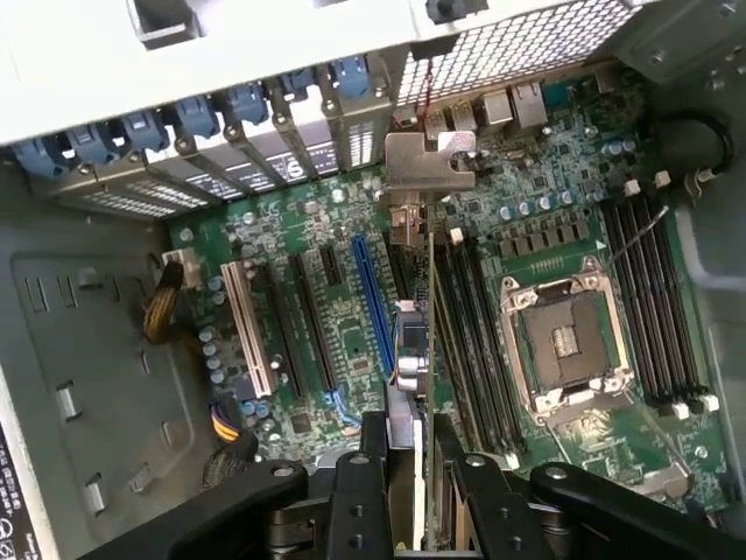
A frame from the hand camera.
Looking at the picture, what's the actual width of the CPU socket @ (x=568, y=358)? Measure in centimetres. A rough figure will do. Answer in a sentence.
The real-world width of the CPU socket @ (x=568, y=358) is close to 8cm.
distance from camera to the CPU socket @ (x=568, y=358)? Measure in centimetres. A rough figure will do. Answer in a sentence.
Along the camera's viewing axis, the CPU socket @ (x=568, y=358) is 30cm out.
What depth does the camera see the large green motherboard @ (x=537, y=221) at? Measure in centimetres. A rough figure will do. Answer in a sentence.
The large green motherboard @ (x=537, y=221) is at a depth of 30cm.
